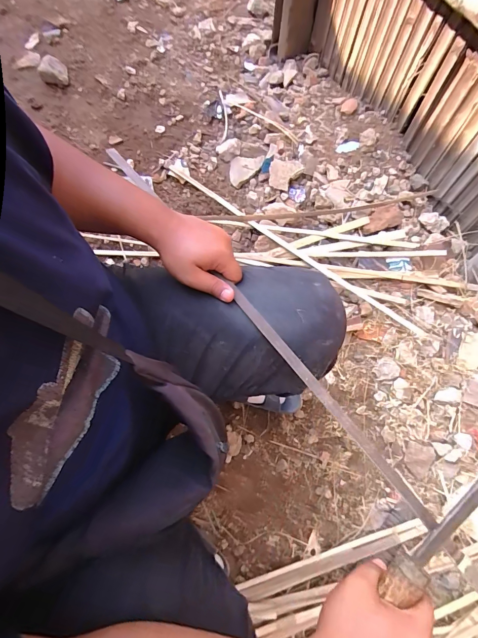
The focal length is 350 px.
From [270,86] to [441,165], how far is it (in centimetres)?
59.8

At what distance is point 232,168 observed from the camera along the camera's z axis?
3.387ft

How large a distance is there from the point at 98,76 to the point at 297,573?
4.929ft

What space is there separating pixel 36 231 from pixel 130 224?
6.61 inches

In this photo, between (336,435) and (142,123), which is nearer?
(336,435)

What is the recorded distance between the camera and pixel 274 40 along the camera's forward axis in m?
1.198

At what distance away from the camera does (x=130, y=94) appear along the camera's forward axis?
3.771ft

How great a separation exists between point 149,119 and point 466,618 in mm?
1428

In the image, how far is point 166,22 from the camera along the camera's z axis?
1294mm

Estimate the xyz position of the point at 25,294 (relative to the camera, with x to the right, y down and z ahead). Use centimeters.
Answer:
(-14.1, -1.6, 23.1)

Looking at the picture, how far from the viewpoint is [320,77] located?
1.113 metres

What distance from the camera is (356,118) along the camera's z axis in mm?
996

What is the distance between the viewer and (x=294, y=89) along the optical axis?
3.624 feet

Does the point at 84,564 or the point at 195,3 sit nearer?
the point at 84,564

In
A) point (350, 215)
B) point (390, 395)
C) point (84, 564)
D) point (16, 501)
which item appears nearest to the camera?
point (16, 501)

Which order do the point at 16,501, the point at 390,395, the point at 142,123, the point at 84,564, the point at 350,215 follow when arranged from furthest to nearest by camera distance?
the point at 142,123, the point at 350,215, the point at 390,395, the point at 84,564, the point at 16,501

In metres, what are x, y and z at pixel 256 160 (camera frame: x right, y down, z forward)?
(0.052, -0.461, 1.014)

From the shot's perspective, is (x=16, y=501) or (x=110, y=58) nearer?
(x=16, y=501)

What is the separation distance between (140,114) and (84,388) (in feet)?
3.599

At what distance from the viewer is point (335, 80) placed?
1088mm

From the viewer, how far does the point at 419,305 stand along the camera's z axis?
2.788ft

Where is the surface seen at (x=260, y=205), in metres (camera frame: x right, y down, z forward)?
(0.060, -0.317, 0.974)

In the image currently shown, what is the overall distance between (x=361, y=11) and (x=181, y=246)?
1008mm
